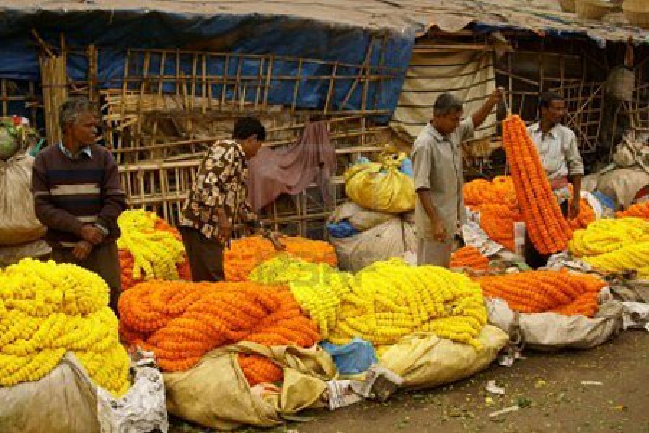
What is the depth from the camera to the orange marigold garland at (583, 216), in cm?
865.2
